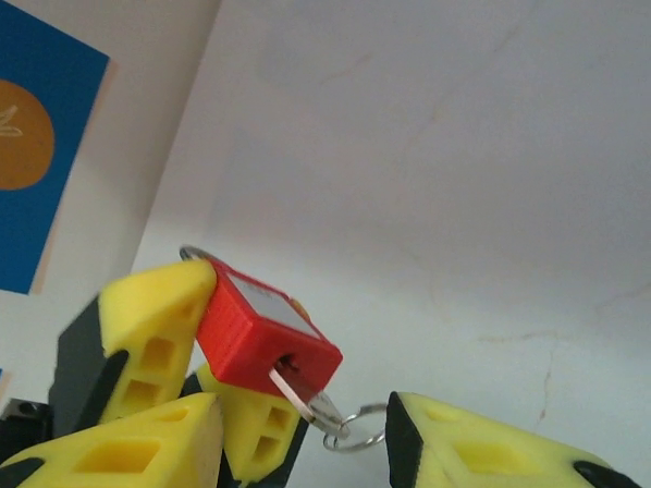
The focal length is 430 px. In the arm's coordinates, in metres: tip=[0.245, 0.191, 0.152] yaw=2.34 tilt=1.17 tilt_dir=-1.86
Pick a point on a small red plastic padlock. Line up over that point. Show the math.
Small red plastic padlock: pixel (253, 329)
Going straight down, the gripper lands at: (562, 442)
Offset right in the image ≈ -0.016 m
Offset up in the image ≈ 0.022 m
Image right, in the arm's axes = (cos(yaw), sin(yaw)) = (cos(2.34), sin(2.34)) = (-0.696, 0.718)
Image up, in the arm's axes = (-sin(yaw), cos(yaw)) = (-0.718, -0.696)
Move = offset right · image right + offset up · image up = -0.016 · (-0.696, 0.718) + 0.022 · (-0.718, -0.696) = (-0.005, -0.027) m
Target = tip + move = (0.245, 0.191) + (-0.005, -0.027) = (0.240, 0.164) m
Distance to move = √((-0.005)² + (-0.027)²) = 0.027 m
Lined up already (within 0.02 m)? 0.027 ≥ 0.02, so no
